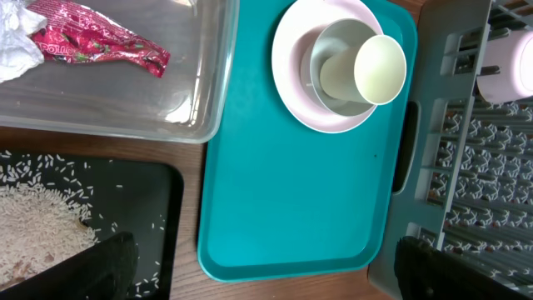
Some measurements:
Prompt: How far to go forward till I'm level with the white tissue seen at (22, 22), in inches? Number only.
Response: 6.4

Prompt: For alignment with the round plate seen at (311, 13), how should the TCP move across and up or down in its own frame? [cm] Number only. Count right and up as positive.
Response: [+5.8, +7.8]

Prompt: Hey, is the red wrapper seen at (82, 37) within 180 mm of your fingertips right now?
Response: no

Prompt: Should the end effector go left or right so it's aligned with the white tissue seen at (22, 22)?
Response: left

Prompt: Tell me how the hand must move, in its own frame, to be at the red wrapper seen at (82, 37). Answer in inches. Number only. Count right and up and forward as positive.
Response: [-6.7, +2.2, +7.7]

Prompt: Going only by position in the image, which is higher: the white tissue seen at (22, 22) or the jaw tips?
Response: the white tissue seen at (22, 22)

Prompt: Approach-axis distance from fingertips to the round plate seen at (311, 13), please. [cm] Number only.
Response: 32.8

